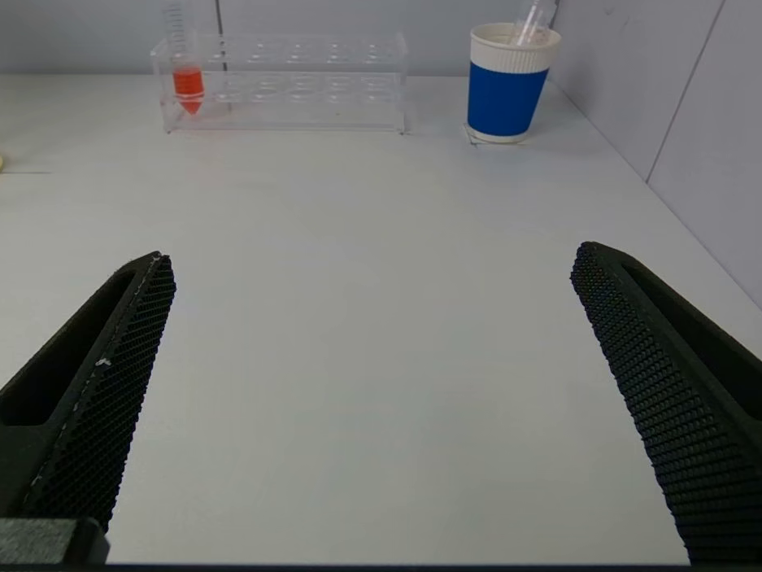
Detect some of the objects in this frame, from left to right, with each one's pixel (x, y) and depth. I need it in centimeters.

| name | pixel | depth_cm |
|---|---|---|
| clear plastic tube rack | [253, 81] | 60.5 |
| blue paper cup | [507, 81] | 45.6 |

